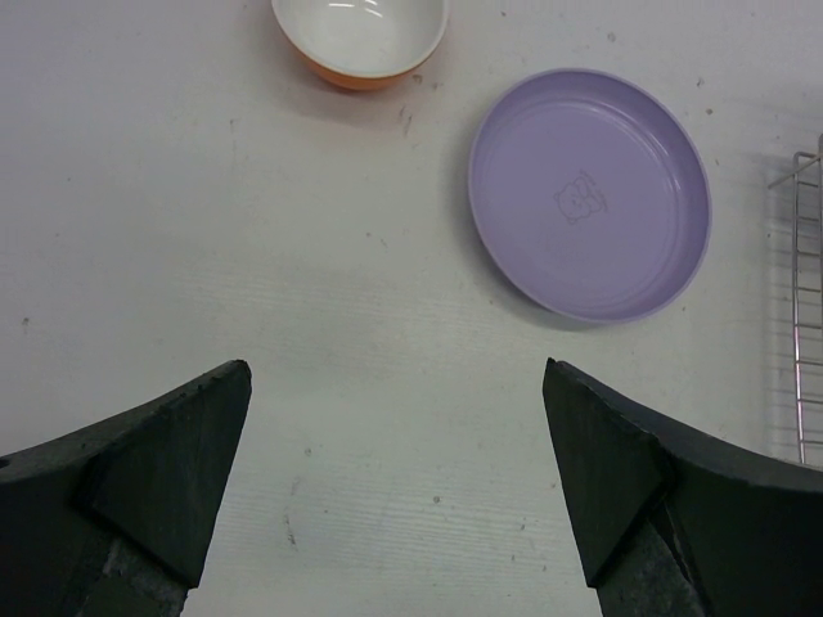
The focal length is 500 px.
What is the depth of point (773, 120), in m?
0.447
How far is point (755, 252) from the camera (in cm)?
42.1
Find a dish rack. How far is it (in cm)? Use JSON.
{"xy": [804, 176], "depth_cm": 44.3}
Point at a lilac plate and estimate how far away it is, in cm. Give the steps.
Pixel: (589, 187)
Edges: (590, 72), (590, 320)
Apparent span = 320 - 72 = 248 px
Actual span ≈ 19.4 cm
Depth = focal length × actual span / apparent span = 500 × 19.4 / 248 = 39.1 cm
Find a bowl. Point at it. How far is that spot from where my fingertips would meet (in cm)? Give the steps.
Where the fingertips would meet: pixel (391, 395), depth ≈ 14.8 cm
Bowl: pixel (358, 44), depth ≈ 37.3 cm
Ahead = object depth - fingertip depth = 37.3 - 14.8 = 22.5 cm
Right of the fingertips ≈ -3.8 cm
Down from the fingertips ≈ -22.5 cm
Distance = √(ahead² + right² + down²) = √(22.5² + (-3.8)² + (-22.5)²) = 32.0 cm
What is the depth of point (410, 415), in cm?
34.4
